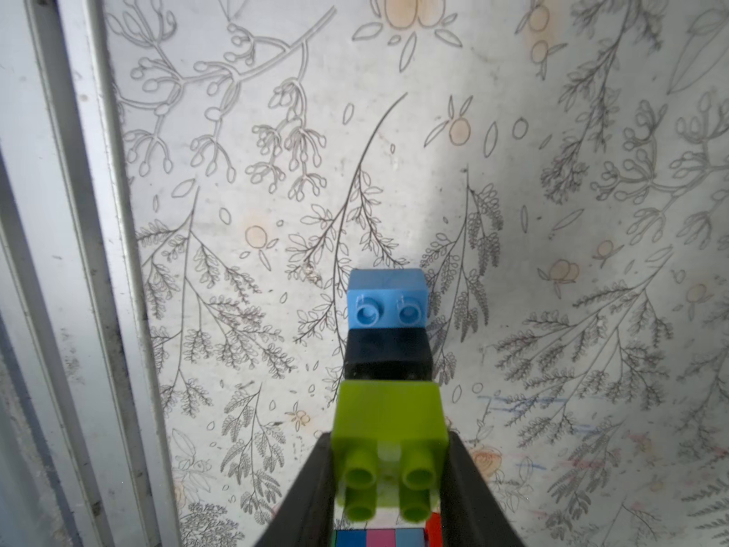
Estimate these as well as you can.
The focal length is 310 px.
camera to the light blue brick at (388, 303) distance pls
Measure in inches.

Maybe 4.8 in.

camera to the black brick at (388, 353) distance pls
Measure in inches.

Maybe 4.5 in.

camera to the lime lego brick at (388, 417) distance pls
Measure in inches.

Maybe 3.5 in.

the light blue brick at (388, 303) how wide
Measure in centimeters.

I'd estimate 3.2 cm.

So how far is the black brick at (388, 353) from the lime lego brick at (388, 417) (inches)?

roughly 1.1 in

